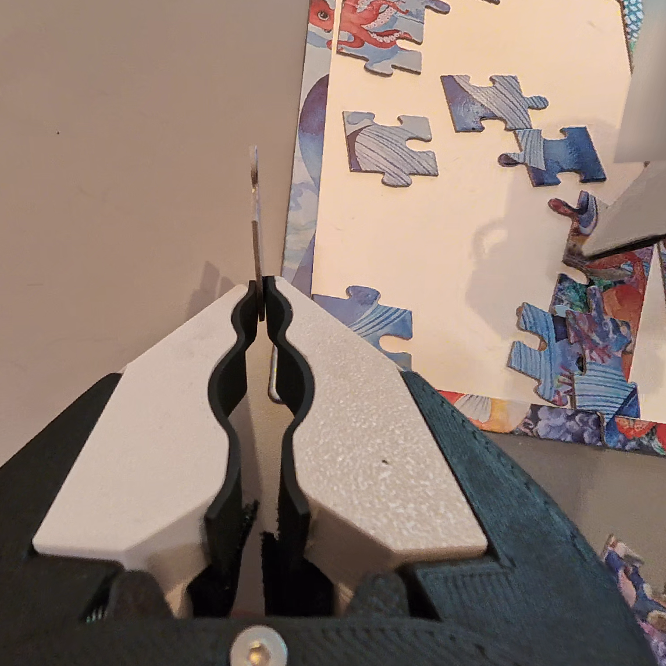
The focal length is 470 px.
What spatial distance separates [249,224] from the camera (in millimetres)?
205

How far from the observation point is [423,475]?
77 mm

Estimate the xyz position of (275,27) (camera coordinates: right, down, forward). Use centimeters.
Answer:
(-3.3, -15.9, 24.1)

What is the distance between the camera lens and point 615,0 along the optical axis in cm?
33.2

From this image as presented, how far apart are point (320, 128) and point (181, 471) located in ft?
0.664

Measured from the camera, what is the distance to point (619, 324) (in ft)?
0.841

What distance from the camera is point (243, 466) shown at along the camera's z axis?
0.177 metres

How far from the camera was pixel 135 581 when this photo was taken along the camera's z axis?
2.19 inches

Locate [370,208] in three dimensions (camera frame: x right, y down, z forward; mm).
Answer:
(15, -59, 229)

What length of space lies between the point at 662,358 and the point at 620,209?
0.114 metres

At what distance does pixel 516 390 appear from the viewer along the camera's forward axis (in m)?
0.226

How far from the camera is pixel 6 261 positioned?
0.166m

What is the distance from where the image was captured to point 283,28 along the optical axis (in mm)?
242

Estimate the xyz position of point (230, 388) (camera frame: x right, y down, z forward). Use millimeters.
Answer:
(-24, 12, 101)
